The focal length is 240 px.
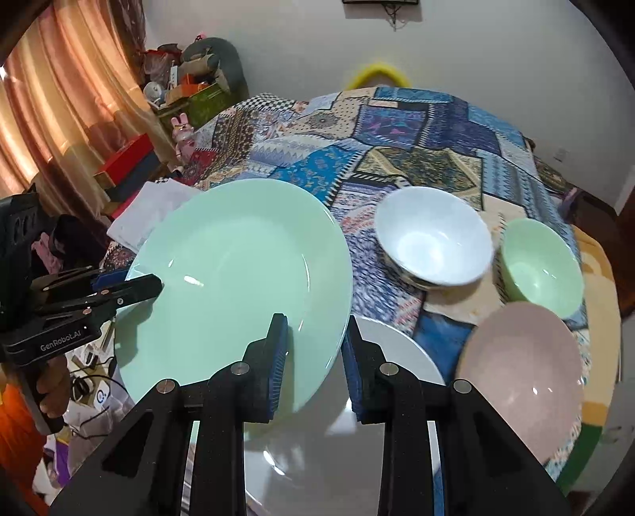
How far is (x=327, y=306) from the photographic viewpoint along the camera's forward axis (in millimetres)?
121

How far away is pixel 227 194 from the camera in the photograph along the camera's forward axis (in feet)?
0.606

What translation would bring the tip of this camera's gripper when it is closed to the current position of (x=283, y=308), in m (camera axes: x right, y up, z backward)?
(-0.016, 0.011, -0.009)

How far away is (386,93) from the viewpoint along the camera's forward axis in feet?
1.959

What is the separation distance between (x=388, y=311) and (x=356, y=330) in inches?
5.39

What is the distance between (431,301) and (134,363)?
27.0 cm

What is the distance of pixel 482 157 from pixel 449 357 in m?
0.426

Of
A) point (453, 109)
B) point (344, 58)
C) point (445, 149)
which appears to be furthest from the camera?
point (344, 58)

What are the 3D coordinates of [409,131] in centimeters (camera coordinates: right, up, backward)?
(23.3, 31.2, -48.3)

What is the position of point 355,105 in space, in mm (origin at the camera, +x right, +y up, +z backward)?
(131, 472, -613)

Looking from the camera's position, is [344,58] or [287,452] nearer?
[287,452]

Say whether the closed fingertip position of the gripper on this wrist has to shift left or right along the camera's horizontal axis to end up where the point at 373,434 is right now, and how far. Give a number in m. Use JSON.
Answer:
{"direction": "right", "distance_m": 0.051}

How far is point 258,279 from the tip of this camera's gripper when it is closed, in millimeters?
51

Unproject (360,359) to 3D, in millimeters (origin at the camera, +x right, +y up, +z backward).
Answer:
(18, -36, -85)

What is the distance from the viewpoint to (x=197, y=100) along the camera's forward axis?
1.093 meters

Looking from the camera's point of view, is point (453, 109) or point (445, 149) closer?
point (445, 149)

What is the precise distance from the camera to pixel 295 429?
177 mm

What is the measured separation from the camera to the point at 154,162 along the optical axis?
0.853 m

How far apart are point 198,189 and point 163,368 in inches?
25.64

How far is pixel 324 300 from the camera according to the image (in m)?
0.125

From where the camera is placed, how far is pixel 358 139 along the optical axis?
0.462m

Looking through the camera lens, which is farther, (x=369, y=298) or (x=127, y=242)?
(x=127, y=242)

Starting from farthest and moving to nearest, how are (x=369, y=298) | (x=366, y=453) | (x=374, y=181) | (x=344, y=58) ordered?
(x=344, y=58) → (x=374, y=181) → (x=369, y=298) → (x=366, y=453)

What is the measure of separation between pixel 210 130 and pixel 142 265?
849mm

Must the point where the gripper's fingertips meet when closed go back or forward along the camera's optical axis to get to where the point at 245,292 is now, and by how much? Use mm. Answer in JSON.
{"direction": "forward", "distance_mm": 24}

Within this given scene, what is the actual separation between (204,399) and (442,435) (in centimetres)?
8.0

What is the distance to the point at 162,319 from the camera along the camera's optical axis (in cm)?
15.3
